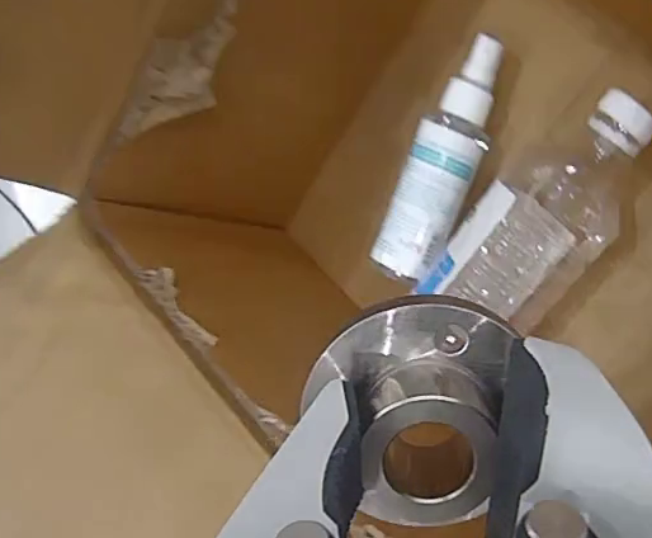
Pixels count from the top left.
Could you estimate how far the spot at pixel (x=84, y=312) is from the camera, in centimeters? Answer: The spot at pixel (x=84, y=312) sits about 30.9 cm away.
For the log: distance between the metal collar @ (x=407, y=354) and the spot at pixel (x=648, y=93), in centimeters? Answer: About 26.7 cm.
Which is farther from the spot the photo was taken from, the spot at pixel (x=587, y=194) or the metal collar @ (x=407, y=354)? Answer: My answer is the spot at pixel (x=587, y=194).
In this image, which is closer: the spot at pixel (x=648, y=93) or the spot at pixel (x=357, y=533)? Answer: The closer one is the spot at pixel (x=357, y=533).
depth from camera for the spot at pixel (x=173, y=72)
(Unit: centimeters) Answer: It's 32.4 cm away.
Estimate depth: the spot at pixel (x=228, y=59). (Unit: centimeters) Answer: Looks like 33.9 cm.
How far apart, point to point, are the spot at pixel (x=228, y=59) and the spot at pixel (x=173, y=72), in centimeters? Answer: Around 3.0 cm.
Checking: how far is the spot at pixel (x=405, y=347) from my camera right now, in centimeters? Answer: Approximately 12.5 cm.
